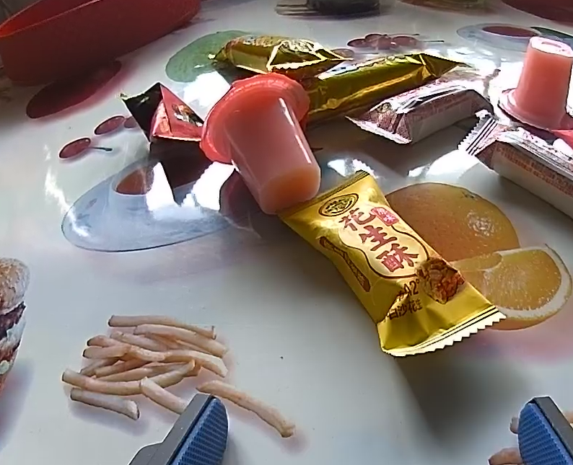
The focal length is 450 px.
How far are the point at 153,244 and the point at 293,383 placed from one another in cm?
8.3

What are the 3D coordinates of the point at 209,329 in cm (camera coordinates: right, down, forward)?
(-2.6, 3.1, 14.2)

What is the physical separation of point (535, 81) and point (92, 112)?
0.265m

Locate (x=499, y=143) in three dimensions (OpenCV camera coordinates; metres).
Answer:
(0.085, -0.038, 0.164)

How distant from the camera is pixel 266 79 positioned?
0.554ft

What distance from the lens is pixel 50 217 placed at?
0.650 feet

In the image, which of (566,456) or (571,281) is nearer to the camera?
(566,456)

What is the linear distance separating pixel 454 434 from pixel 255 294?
79mm

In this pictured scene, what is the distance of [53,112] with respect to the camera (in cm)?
28.4

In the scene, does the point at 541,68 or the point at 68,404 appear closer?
the point at 68,404

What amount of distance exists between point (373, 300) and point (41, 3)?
1.698ft

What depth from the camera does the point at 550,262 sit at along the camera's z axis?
0.466 ft

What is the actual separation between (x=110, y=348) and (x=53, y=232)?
0.078 meters

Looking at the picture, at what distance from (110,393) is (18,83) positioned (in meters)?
0.354

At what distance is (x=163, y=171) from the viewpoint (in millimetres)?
206

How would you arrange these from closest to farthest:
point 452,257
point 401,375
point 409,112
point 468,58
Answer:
point 401,375
point 452,257
point 409,112
point 468,58

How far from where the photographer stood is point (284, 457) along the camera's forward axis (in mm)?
110

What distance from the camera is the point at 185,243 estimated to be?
17.1cm

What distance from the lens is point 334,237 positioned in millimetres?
141

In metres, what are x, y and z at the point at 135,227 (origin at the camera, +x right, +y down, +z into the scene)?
(-0.065, -0.003, 0.182)

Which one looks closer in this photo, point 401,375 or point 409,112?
point 401,375

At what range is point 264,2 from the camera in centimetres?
39.2

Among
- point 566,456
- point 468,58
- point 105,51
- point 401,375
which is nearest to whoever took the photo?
point 566,456
